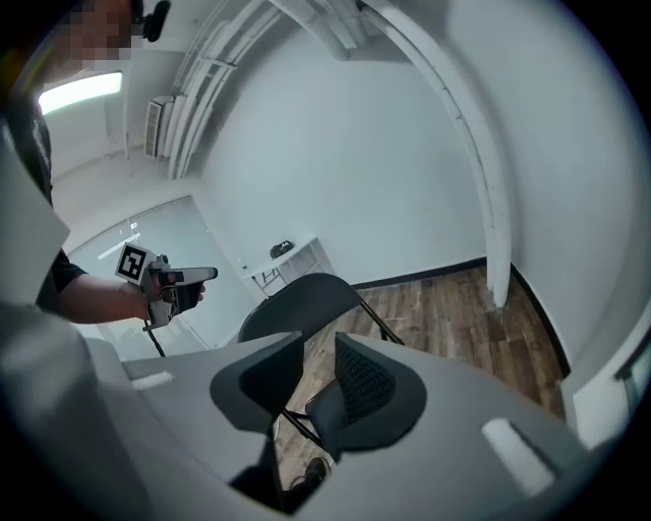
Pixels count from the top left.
Give me the depth of the spot at (254, 177). Measure in cm. 161.5
Need depth of the spot at (370, 146) from the camera. Measure in cm. 98.2
Tell me how far into the scene the spot at (297, 315) sits, measured from the camera. Measure in cm. 48.4
Checking: how far is the spot at (334, 152) from my camera right now (cm)? 112.5
Which has more distance from the camera: the spot at (258, 293) or the spot at (268, 181)? spot at (258, 293)
What is the distance between the camera and the spot at (439, 225) (cm)? 101.8
I want to know how far the spot at (258, 293) is from the spot at (334, 152). Measure in cm. 250.6
